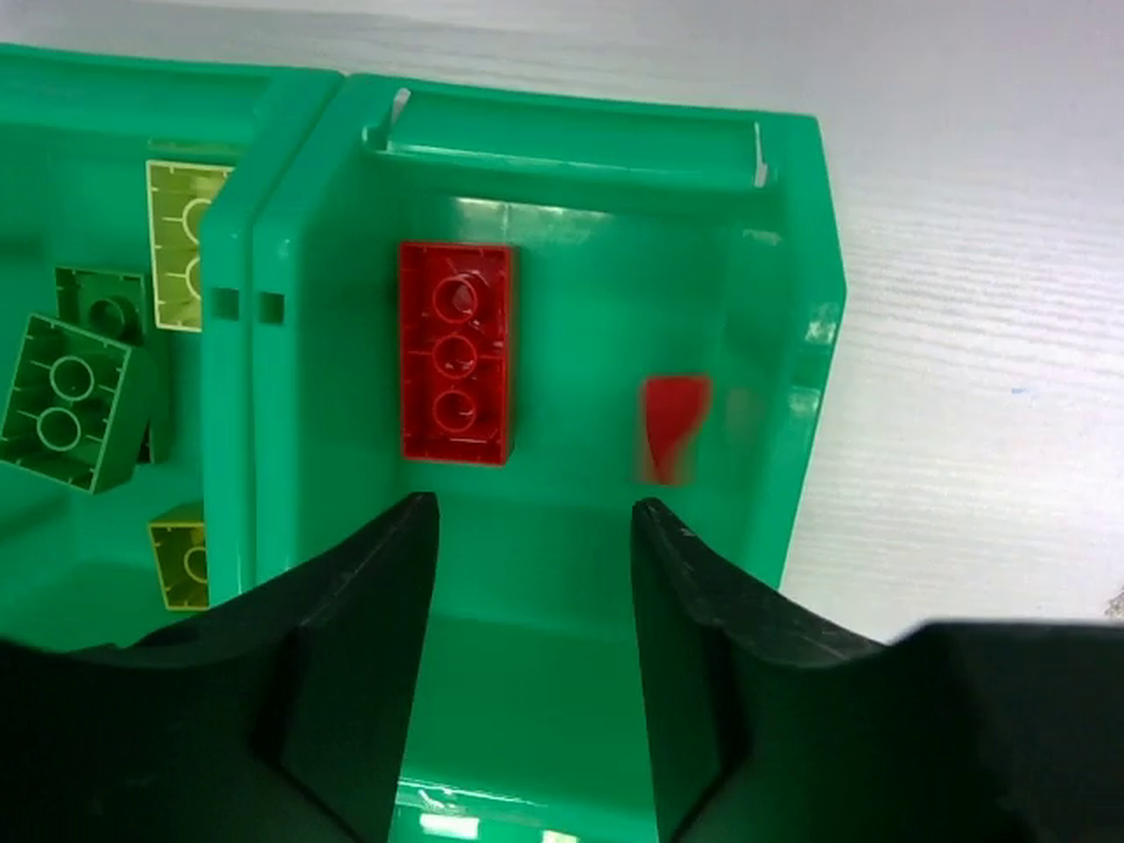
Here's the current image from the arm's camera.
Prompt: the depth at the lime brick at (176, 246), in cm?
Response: 19.8 centimetres.

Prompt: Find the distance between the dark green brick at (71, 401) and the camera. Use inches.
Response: 8.0 inches.

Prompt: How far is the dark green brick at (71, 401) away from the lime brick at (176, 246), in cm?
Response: 5.6 centimetres.

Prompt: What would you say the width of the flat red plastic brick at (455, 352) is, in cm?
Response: 3.2 centimetres.

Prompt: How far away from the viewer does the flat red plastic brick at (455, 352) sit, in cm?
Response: 19.9 centimetres.

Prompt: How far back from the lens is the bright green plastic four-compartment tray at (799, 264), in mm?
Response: 135 millimetres.

